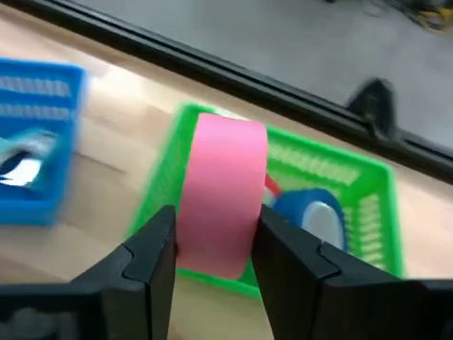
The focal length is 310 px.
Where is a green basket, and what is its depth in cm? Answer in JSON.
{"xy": [370, 204], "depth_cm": 22.3}
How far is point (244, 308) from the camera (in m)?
0.202
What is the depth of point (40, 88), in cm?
23.1
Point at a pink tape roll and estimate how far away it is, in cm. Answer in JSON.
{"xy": [218, 189], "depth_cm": 9.3}
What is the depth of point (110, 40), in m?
0.320
